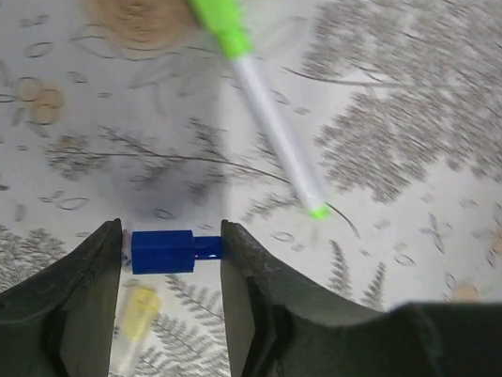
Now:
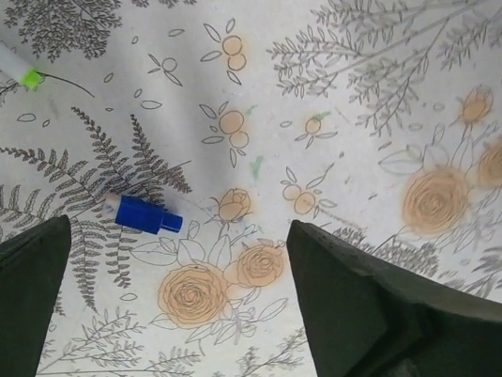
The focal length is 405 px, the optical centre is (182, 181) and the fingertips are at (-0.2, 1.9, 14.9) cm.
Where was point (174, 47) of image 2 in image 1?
[458, 216]
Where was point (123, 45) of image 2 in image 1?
[414, 199]
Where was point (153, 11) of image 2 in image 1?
[460, 178]
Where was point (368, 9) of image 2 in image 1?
out of view
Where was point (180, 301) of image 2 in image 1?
out of view
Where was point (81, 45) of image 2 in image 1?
[376, 186]
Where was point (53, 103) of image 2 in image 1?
[316, 231]
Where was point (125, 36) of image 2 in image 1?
[421, 192]
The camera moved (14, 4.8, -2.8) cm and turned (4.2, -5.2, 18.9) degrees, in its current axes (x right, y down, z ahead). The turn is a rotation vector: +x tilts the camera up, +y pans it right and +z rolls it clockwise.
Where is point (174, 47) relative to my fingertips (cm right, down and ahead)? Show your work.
In image 1: (458, 216)
Lens distortion: small
With the camera's turn undone = (458, 216) rotated by (-4.2, 5.2, -18.9) degrees = (516, 145)
Disparity in x = 516 - 174 = 342 px
Pixels from centre = 516 - 182 = 334 px
Depth = (focal length * move right - pixels from centre * move ahead) / disparity = (405 * 14 - 334 * (-2.8)) / 342 = (5670 - (-935.2)) / 342 = 6605.2 / 342 = 19.3 cm
Right of the camera = (x - centre x) * depth / focal length = (174 - 182) * 19.3 / 405 = -0.4 cm
Down from the camera = (y - centre y) * depth / focal length = (47 - 181) * 19.3 / 405 = -6.4 cm
From the fingertips = (right, down, depth) - fingertips = (-0.4, -6.4, 19.3) - (-0.2, 1.9, 14.9) = (-0.2, -8.3, 4.4) cm
Would closing now pinch that exact spot? no
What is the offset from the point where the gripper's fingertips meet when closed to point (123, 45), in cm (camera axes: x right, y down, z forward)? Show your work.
In image 1: (414, 199)
Lens distortion: small
With the camera's turn undone = (414, 199) rotated by (-4.2, 5.2, -18.9) degrees = (463, 143)
Disparity in x = 463 - 123 = 340 px
Pixels from centre = 463 - 182 = 281 px
Depth = (focal length * move right - pixels from centre * move ahead) / disparity = (405 * 14 - 281 * (-2.8)) / 340 = (5670 - (-786.8)) / 340 = 6456.8 / 340 = 19.0 cm
Right of the camera = (x - centre x) * depth / focal length = (123 - 182) * 19.0 / 405 = -2.8 cm
Down from the camera = (y - centre y) * depth / focal length = (45 - 181) * 19.0 / 405 = -6.4 cm
From the fingertips = (right, down, depth) - fingertips = (-2.8, -6.4, 19.0) - (-0.2, 1.9, 14.9) = (-2.6, -8.3, 4.1) cm
Would closing now pinch that exact spot? no
